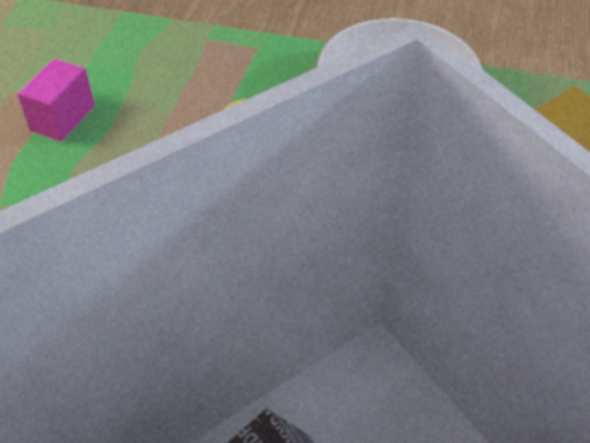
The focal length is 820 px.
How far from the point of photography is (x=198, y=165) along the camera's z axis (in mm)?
308

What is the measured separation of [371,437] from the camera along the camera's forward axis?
45.7cm

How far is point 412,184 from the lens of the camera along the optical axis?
39.5 centimetres

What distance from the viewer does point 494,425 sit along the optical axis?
0.44 metres

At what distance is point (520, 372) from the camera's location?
390 mm

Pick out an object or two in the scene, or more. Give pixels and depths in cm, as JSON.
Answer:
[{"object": "block", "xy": [57, 99], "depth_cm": 58.3}]

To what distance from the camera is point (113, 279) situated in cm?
32.3

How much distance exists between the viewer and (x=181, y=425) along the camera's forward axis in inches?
17.22

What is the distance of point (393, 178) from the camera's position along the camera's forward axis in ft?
1.31
